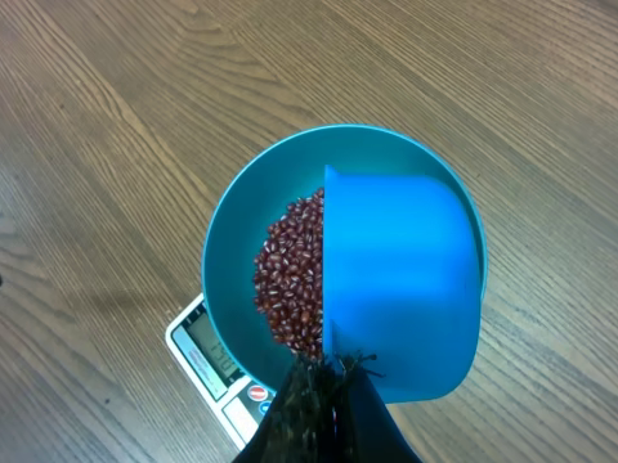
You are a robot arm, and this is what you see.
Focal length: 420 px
Question: Measure the straight-line distance from the spot at (95, 167) to the spot at (353, 62). (in cm) Round it. Leave out the unit.
Answer: 27

Question: What is the distance between the camera and the spot at (586, 374) (cm)? Round it. Leave out the unit.
Answer: 28

Question: How far from the camera would you say the spot at (48, 290) is (cm)? Round it. Leave out the unit.
Answer: 40

Question: Give me the depth of the spot at (95, 167). (in cm) Round it. Leave out the unit.
Answer: 42

Question: From the camera, how far is the spot at (0, 426) (cm)? Round it. Leave out the unit.
Answer: 37

Question: From the camera's viewpoint, is the spot at (372, 121) closer in than the spot at (139, 64)? Write 1 for yes and 0 for no.
Answer: 1

Question: Estimate the distance between the camera and the spot at (353, 62). (in cm) Round it. Leave out the unit.
Answer: 39

